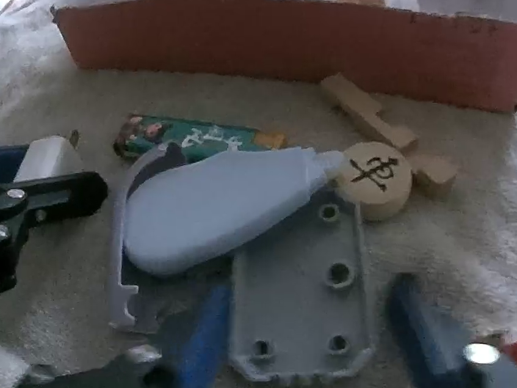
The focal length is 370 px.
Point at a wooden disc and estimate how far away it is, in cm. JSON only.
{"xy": [376, 180], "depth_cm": 13.6}
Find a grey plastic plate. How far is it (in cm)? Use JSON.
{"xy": [303, 299], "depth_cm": 11.5}
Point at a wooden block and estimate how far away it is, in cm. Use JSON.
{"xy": [373, 119], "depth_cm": 15.7}
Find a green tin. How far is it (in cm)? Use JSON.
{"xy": [196, 137], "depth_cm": 15.3}
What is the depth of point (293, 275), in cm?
12.0
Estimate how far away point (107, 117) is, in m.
0.181
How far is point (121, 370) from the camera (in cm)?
6.8
